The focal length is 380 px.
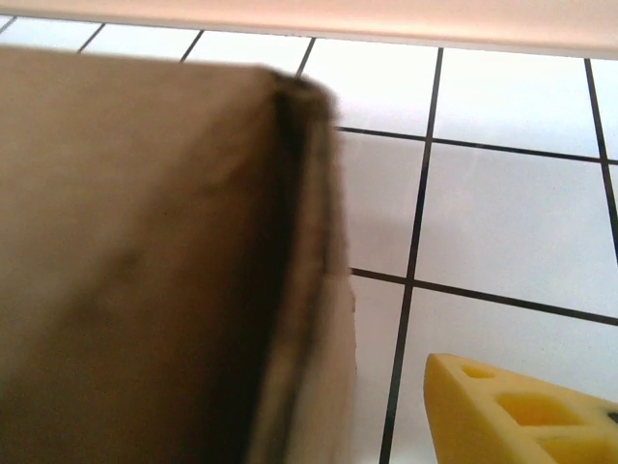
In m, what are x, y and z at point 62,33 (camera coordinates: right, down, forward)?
(-0.225, -0.185, 0.345)

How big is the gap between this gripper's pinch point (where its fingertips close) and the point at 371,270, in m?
0.110

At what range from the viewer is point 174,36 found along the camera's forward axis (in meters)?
0.326

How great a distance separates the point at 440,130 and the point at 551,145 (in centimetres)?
6.6

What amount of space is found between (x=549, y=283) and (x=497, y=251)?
0.028m

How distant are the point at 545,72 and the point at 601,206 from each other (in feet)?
0.375

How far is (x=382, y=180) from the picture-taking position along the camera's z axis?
0.743 feet

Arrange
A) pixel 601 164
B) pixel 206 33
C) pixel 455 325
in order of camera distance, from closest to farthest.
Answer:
pixel 455 325 → pixel 601 164 → pixel 206 33

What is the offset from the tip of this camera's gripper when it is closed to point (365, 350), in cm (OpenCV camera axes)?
(2.4, 1.8, 8.3)

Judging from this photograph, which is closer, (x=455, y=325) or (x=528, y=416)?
(x=528, y=416)

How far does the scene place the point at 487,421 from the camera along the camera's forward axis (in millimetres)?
63

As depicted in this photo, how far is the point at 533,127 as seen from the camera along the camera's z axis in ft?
0.782

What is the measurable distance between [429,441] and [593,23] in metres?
0.312

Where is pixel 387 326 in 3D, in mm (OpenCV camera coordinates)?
(38, 43, 181)

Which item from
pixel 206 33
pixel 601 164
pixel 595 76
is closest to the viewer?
pixel 601 164

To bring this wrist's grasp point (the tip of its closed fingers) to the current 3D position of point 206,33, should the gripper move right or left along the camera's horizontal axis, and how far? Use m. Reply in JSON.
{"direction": "left", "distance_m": 0.090}

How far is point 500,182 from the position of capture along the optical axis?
219 millimetres

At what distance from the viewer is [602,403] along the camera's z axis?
0.215ft

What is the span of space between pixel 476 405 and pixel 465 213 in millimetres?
160

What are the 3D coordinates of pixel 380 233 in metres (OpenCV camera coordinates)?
(0.039, -0.001, 0.208)

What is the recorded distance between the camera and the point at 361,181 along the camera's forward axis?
0.747 feet

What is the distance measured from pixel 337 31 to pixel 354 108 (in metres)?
0.095

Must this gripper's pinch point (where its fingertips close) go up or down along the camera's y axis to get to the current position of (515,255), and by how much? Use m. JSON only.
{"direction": "up", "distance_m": 0.024}

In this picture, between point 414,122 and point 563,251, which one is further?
point 414,122

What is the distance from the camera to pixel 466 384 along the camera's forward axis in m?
0.073

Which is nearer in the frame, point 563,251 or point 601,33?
point 563,251

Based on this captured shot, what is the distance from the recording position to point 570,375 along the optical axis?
16.3cm
